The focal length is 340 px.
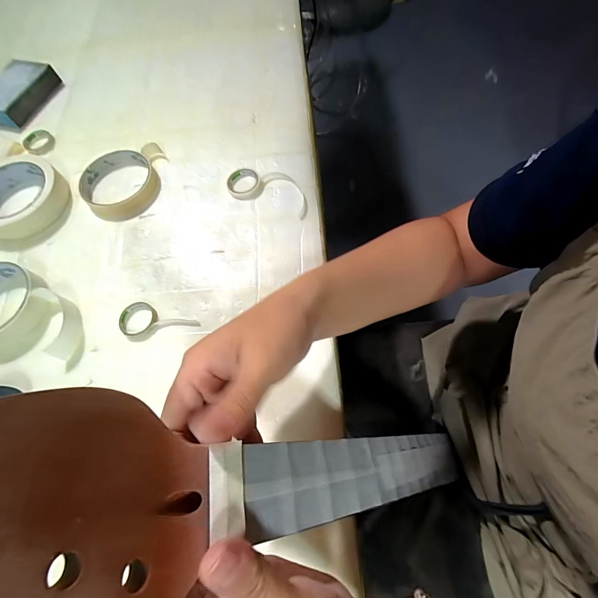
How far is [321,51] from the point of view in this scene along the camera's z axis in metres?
1.335

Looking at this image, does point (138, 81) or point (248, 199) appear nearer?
point (248, 199)

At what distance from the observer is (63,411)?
12.1 cm

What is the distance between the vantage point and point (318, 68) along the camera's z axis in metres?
1.363

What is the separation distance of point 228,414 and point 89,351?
227 mm

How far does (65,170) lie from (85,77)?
0.156m

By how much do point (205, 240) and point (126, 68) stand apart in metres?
0.324

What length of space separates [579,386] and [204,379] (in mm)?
195

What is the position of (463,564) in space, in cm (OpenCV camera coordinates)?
(18.4, 29.8, 37.6)

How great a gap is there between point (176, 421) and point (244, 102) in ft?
1.305

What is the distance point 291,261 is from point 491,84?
143.2 centimetres

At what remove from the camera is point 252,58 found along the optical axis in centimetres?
44.8

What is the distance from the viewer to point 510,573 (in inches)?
13.53

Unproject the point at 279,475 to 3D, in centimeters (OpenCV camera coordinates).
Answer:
(-1.0, 9.2, 17.5)

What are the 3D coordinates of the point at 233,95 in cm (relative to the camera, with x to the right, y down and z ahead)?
(-8.2, -25.5, 42.1)

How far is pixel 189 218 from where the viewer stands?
36.1cm

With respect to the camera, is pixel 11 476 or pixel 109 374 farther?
pixel 109 374

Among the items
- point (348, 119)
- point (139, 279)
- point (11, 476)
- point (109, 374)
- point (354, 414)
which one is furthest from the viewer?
point (348, 119)

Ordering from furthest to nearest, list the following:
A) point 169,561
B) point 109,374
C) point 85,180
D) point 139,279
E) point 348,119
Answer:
point 348,119
point 85,180
point 139,279
point 109,374
point 169,561

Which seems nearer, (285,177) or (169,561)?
(169,561)

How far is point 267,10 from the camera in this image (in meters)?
0.520

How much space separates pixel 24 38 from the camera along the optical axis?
0.621 m

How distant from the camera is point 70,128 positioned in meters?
0.439
